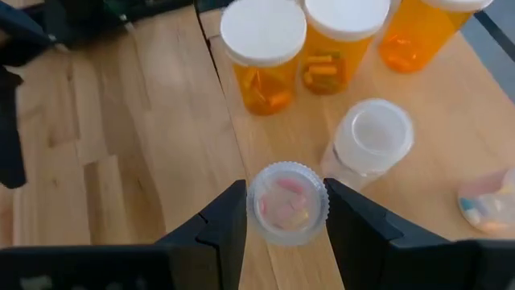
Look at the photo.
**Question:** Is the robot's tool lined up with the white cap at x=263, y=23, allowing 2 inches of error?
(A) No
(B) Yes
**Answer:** A

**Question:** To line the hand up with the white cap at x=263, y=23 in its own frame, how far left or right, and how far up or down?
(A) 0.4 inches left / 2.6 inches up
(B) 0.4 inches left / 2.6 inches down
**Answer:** A

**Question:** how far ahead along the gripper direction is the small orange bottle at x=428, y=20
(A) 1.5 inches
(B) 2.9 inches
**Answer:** B

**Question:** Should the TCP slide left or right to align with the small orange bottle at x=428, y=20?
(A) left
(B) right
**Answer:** B

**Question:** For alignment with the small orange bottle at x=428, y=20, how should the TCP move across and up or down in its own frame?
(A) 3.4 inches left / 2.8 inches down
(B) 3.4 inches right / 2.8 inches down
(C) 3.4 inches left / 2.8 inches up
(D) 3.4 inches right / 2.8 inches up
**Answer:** D

